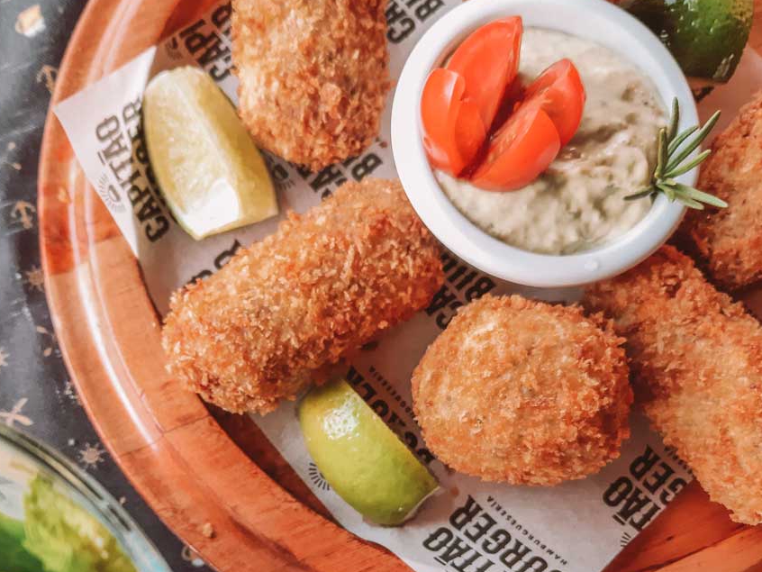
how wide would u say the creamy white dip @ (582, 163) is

0.049 metres

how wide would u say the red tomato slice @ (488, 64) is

0.016 metres

